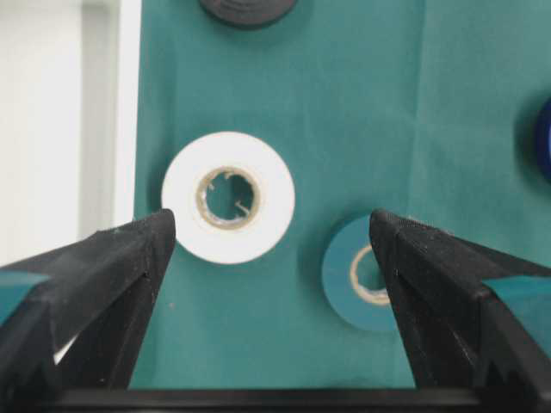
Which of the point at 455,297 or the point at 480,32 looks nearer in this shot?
the point at 455,297

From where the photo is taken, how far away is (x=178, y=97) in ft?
1.079

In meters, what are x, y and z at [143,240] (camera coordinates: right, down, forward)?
(-0.030, 0.009, 0.134)

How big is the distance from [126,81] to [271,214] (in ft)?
0.355

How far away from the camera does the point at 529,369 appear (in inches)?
3.26

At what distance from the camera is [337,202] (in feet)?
1.108

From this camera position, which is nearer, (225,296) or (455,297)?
(455,297)

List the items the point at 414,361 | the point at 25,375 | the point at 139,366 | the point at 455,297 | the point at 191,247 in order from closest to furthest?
1. the point at 25,375
2. the point at 455,297
3. the point at 414,361
4. the point at 191,247
5. the point at 139,366

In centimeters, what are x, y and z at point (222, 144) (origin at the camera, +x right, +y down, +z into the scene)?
(-2.5, -3.4, 31.4)

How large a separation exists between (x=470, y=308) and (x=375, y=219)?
0.205 ft

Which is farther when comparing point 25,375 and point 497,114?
point 497,114

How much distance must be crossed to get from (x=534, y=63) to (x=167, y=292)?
10.46 inches

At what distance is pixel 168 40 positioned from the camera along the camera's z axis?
1.067ft

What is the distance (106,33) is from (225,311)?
0.183m

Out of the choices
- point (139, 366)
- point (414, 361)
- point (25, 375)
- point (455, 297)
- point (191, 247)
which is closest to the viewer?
point (25, 375)

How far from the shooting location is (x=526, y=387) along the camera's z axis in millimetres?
83

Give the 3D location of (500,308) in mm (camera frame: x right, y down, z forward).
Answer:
(39, 18, 92)

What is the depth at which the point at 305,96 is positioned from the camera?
331mm

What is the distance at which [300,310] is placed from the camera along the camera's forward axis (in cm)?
34.4

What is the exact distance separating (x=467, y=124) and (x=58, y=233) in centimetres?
25.9

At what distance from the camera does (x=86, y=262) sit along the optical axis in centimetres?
11.2

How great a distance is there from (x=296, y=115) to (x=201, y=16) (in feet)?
0.267

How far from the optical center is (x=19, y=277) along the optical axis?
100mm
